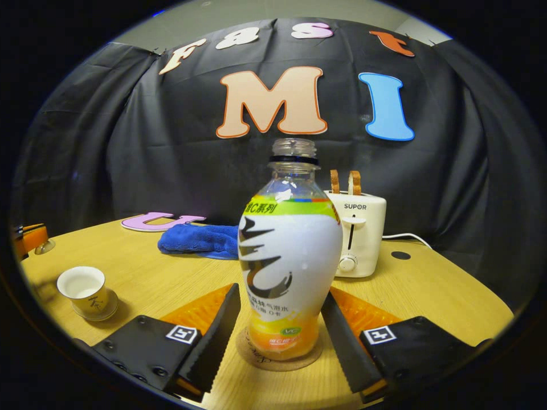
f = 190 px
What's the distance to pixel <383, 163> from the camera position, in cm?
51.6 cm

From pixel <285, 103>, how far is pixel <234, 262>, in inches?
22.7 in

